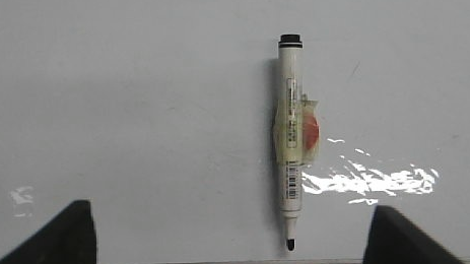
- Before approaching the whiteboard seen at <96, 16>, how far must I move horizontally and vertically to be lined up? I need it in millimetres.
- left by 89 mm, up by 1 mm
- How big is the gap between the gripper tips and the white marker seen at <288, 123>? I need it in millimetres.
- 201 mm
- what's the forward distance to the whiteboard seen at <96, 16> from the fingertips along the gripper's pointing direction
I need it in millimetres.
- 247 mm
